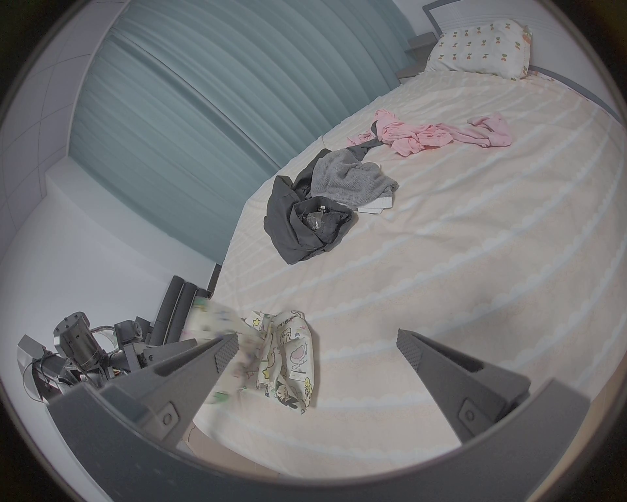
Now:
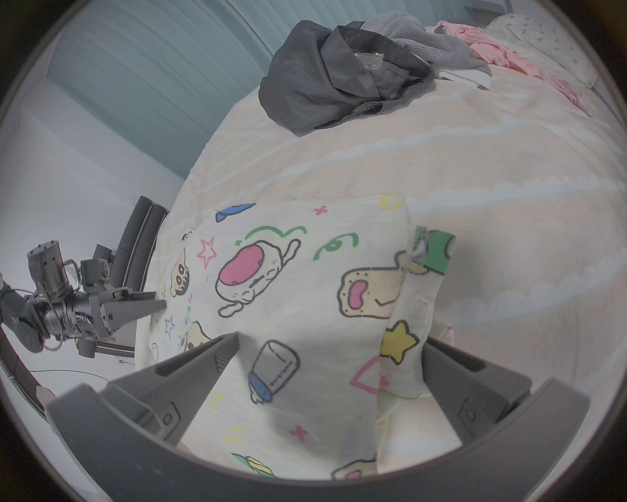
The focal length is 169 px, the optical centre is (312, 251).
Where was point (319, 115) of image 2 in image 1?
[298, 255]
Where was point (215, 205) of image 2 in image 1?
[251, 303]
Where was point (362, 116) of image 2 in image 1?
[319, 253]
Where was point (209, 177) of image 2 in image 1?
[242, 280]
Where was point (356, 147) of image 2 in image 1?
[314, 278]
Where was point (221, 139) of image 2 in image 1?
[243, 243]
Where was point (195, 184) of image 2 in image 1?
[231, 281]
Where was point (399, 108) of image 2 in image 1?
[336, 245]
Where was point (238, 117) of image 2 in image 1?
[252, 224]
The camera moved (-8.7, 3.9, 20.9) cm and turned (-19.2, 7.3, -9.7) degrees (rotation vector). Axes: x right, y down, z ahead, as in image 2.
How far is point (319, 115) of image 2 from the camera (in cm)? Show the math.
In image 1: (298, 255)
Lens distortion: too large to triangulate
Depth ≈ 18.4 cm
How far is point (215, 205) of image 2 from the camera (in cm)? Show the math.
In image 1: (251, 303)
Lens distortion: too large to triangulate
Depth ≈ 26.5 cm
